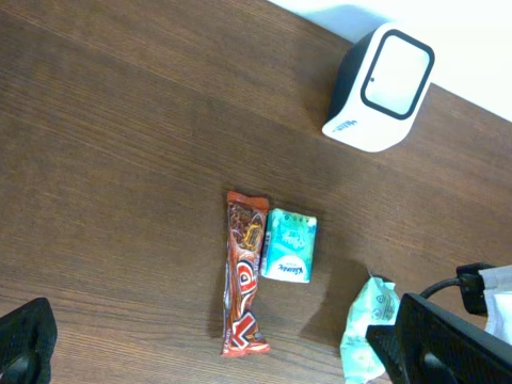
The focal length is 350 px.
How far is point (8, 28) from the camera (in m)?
0.346
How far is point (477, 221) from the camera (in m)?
0.509
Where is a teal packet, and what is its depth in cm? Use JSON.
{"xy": [292, 227], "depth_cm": 38.1}
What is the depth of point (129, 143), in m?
0.371
